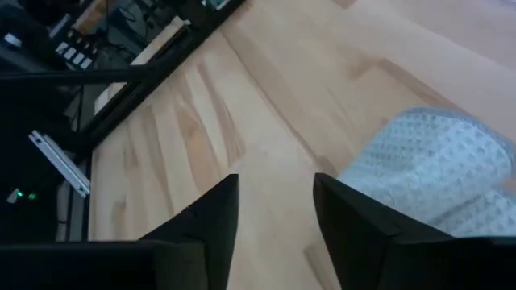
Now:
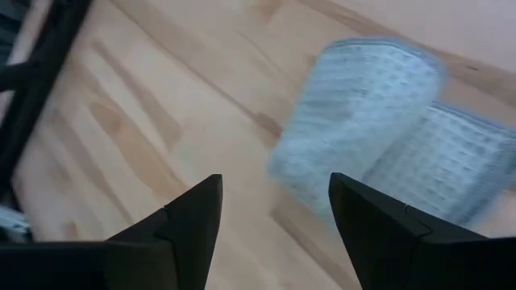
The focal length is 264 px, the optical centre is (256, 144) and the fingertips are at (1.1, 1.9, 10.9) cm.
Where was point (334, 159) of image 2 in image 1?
[387, 199]
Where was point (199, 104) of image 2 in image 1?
[269, 134]
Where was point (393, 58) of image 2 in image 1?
[466, 132]
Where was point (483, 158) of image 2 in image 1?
out of view
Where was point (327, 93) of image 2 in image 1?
[393, 148]
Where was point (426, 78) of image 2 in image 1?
[496, 157]
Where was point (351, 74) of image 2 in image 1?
[420, 136]
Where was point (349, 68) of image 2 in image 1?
[420, 131]
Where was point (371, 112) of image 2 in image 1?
[432, 170]
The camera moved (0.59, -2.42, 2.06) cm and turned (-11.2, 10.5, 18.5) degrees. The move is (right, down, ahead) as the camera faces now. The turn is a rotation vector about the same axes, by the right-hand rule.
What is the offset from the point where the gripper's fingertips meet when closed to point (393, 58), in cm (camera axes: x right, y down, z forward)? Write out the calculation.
Same point in image 1: (466, 132)
Lens distortion: small
Corrected for the turn = (466, 132) rotated by (11.2, -10.5, -18.5) degrees = (384, 29)
Parallax in y = 29 - 58 = -29 px
Pixels from centre = 29 - 144 = -115 px
Depth = (focal length * move down - pixels from centre * move ahead) / parallax = (264 * (-2.42) - (-115) * 2.06) / (-29) = (-638.88 - (-236.9)) / (-29) = -401.98 / (-29) = 13.9 cm
Right of the camera = (x - centre x) * depth / focal length = (393 - 256) * 13.9 / 264 = 7.2 cm
Down from the camera = (y - centre y) * depth / focal length = (58 - 144) * 13.9 / 264 = -4.5 cm
From the fingertips = (right, down, depth) - fingertips = (7.2, -4.5, 13.9) - (1.1, 1.9, 10.9) = (6.1, -6.4, 3.0) cm
Between the fingers? no
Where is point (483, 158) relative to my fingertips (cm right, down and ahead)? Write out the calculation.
Same point in image 1: out of view, so can't triangulate
Depth by eye ≈ 15.2 cm
Right of the camera ≈ 13.3 cm
Down from the camera ≈ 0.8 cm
From the fingertips = (right, down, depth) - fingertips = (13.3, 0.8, 15.2) - (1.1, 1.9, 10.9) = (12.2, -1.1, 4.3) cm
Between the fingers? no
